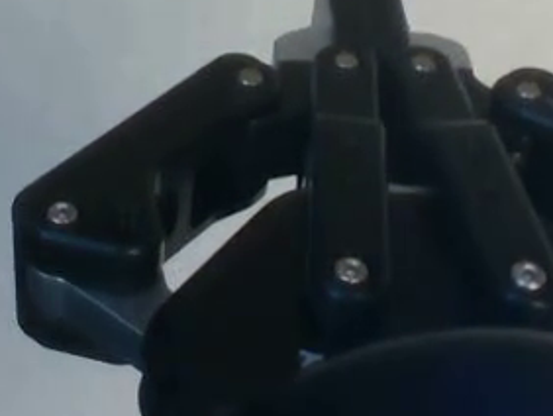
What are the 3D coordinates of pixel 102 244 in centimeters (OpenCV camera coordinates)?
(-2.4, 0.5, 16.2)

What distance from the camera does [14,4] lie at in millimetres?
421

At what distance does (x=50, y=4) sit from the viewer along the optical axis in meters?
0.42

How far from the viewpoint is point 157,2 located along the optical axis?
0.42 metres

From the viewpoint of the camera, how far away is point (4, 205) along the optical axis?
1.523 feet

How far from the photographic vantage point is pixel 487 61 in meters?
0.43

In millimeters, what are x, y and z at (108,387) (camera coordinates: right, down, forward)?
(-72, 77, 510)

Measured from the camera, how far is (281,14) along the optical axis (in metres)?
0.42

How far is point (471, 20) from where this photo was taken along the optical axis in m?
0.43

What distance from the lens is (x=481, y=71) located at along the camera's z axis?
1.431 ft

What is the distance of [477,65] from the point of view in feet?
1.43
